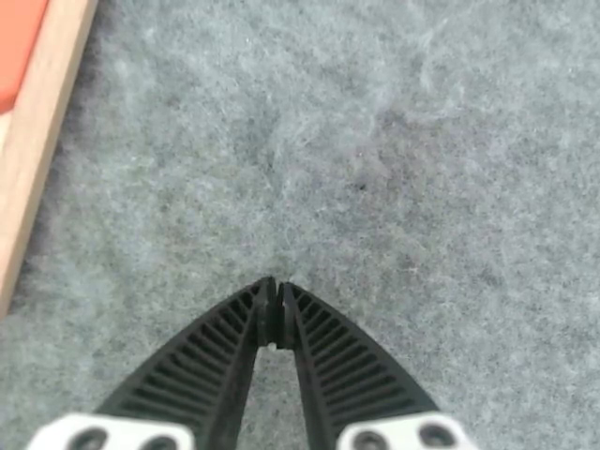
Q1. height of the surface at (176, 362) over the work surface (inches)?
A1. About 1.6 inches.

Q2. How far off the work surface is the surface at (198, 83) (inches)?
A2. About 0.0 inches.

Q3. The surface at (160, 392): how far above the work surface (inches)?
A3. About 2.0 inches.

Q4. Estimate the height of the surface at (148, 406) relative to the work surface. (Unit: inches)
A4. About 2.1 inches.

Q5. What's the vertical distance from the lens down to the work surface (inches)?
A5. About 5.6 inches.

